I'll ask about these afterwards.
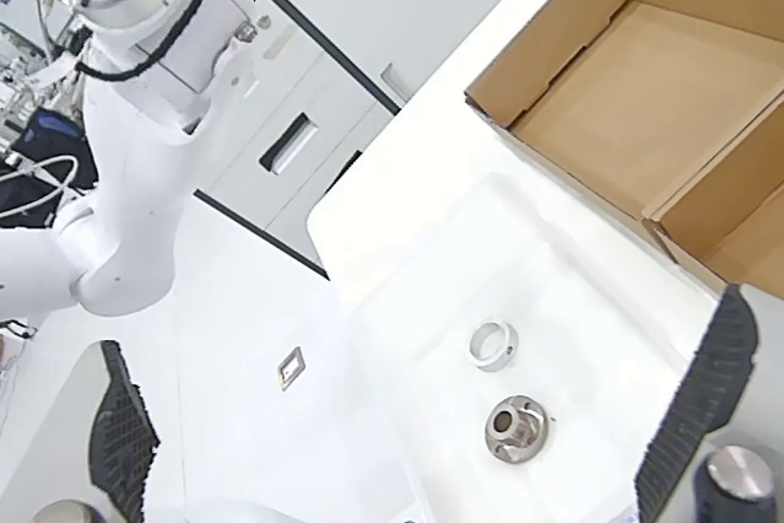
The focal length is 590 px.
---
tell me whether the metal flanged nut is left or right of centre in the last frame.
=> right
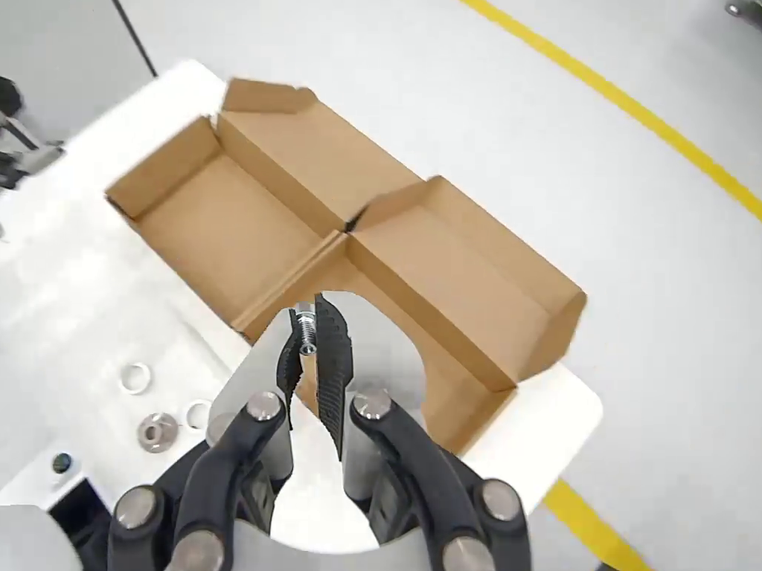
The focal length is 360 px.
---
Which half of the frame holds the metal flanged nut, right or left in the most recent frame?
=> left
